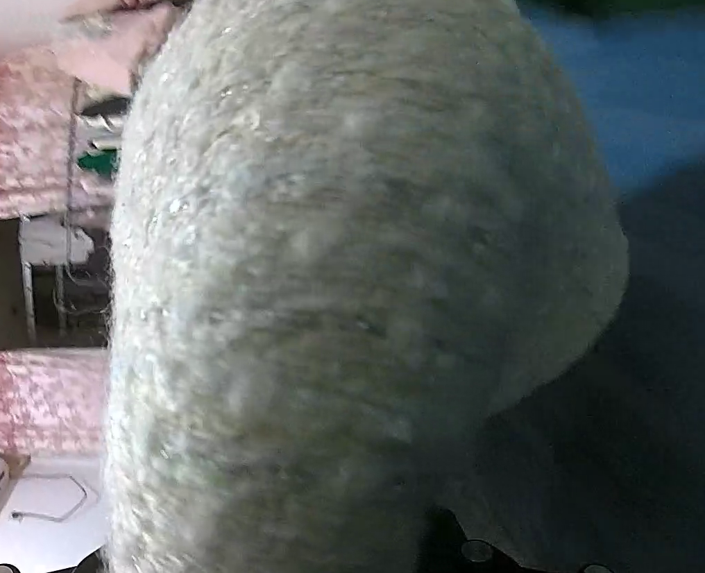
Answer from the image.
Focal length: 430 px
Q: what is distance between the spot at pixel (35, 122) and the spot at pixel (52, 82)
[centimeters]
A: Just about 28.0 cm.
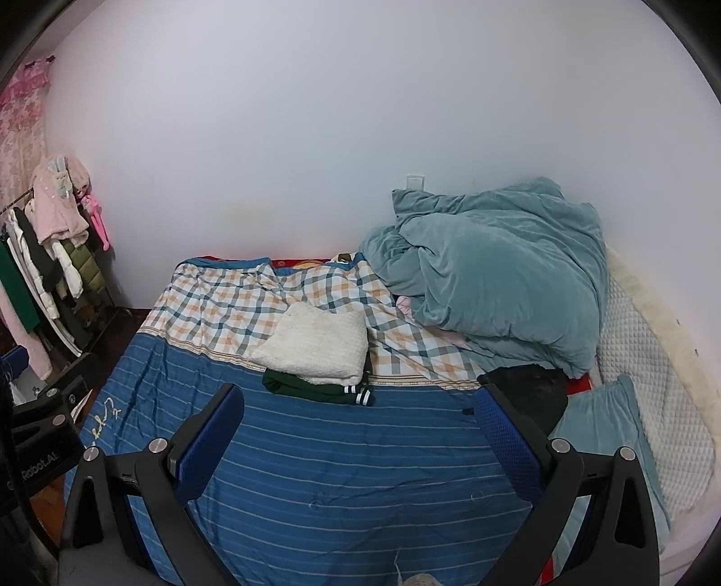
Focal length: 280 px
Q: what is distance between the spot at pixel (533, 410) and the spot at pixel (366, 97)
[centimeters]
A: Just about 151.3 cm.
